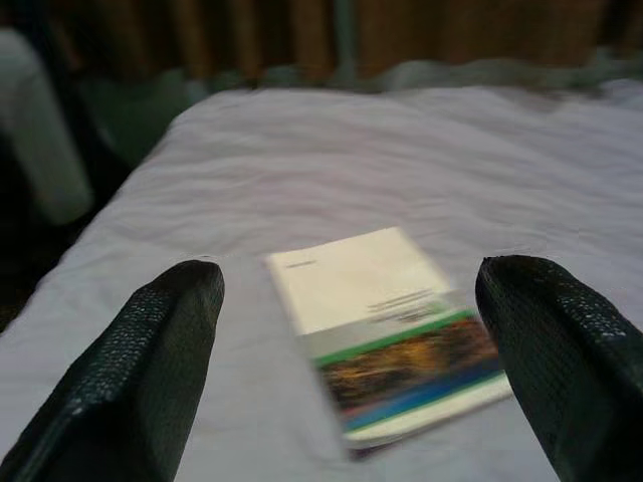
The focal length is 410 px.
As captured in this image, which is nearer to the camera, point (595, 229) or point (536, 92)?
point (595, 229)

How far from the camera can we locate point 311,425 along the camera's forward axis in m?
0.352

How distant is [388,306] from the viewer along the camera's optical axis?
463 mm

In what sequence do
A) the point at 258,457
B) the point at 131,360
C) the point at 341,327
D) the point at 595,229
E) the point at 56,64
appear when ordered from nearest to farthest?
1. the point at 131,360
2. the point at 258,457
3. the point at 341,327
4. the point at 595,229
5. the point at 56,64

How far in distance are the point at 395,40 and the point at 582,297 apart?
39.45 inches

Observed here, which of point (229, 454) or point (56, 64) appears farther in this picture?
point (56, 64)

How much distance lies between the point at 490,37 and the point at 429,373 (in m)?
0.858

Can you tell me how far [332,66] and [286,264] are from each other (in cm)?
62.8

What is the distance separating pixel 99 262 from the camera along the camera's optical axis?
54.3 cm

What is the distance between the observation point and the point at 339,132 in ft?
2.815

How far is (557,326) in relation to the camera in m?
0.068

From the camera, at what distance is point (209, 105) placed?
964mm

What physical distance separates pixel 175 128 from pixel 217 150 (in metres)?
0.151

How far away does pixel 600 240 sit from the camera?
55.0cm

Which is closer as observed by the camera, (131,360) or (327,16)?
(131,360)

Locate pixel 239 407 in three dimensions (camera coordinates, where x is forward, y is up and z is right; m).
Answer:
(0.366, -0.149, -0.078)

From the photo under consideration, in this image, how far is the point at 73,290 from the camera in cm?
50.1

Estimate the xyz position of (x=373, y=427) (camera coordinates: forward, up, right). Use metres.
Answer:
(0.349, -0.159, 0.041)

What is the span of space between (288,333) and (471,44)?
839 mm

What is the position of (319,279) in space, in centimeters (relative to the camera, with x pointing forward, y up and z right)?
(50.0, -4.6, -0.7)

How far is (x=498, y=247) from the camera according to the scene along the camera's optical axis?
54.4 cm

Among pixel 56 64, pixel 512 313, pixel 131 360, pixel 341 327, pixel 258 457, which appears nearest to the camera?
pixel 131 360

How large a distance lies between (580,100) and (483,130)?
281 millimetres
